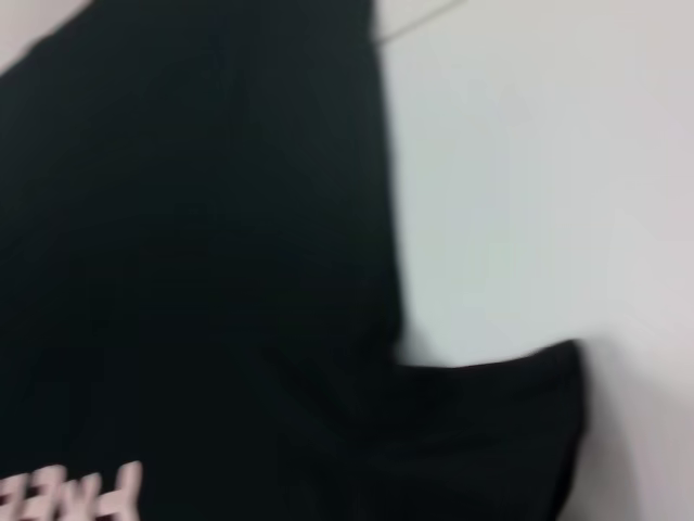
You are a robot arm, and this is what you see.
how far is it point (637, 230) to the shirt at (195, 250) 26.4 cm.
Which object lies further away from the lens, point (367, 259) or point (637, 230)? Point (367, 259).
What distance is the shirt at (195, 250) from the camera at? 41.7 cm.
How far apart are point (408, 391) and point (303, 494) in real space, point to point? 7.1 cm.
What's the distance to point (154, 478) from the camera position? 36.8 cm.
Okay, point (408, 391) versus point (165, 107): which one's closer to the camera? Point (408, 391).
